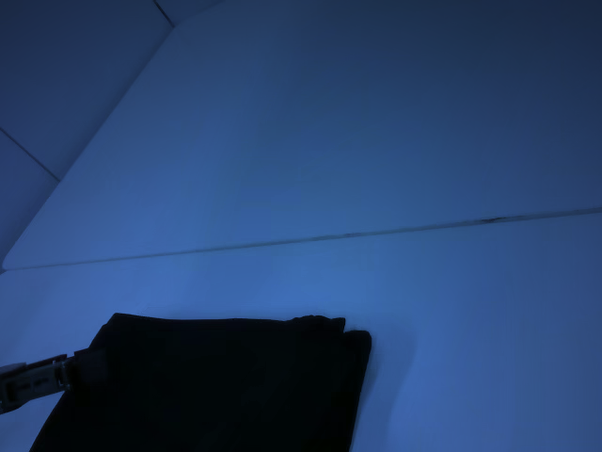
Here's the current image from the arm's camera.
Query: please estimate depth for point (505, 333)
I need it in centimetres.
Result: Maybe 31.5cm.
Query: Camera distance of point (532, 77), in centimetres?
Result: 44.4cm.
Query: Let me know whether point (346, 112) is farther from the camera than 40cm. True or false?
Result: true
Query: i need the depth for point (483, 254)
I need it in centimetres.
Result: Depth: 35.8cm.
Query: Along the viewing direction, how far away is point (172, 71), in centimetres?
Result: Point (172, 71) sits about 92.9cm away.
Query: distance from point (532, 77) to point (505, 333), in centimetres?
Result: Approximately 22.6cm.
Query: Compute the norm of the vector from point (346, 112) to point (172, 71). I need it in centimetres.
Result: They're about 47.1cm apart.
